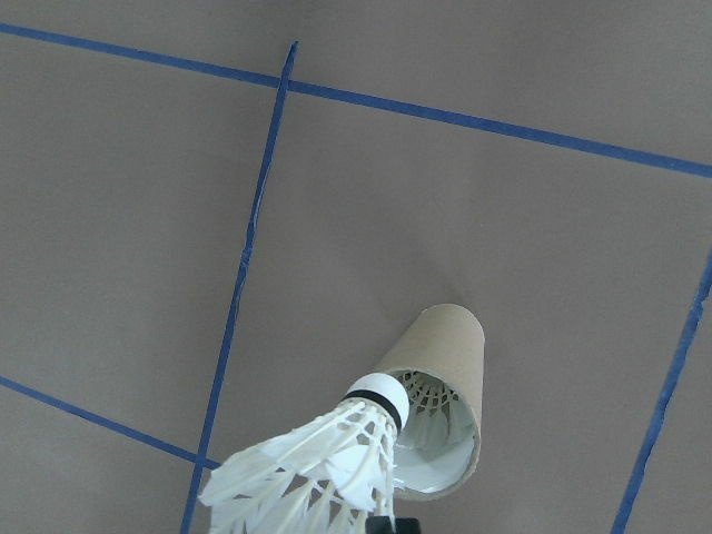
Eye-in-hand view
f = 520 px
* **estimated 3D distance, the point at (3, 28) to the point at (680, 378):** 30 inches
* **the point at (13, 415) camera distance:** 24 inches
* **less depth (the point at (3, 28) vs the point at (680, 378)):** the point at (680, 378)
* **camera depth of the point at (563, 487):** 18 inches
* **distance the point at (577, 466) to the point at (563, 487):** 1 inch
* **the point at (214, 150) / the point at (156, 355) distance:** 9 inches
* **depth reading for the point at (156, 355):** 22 inches
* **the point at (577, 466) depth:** 18 inches
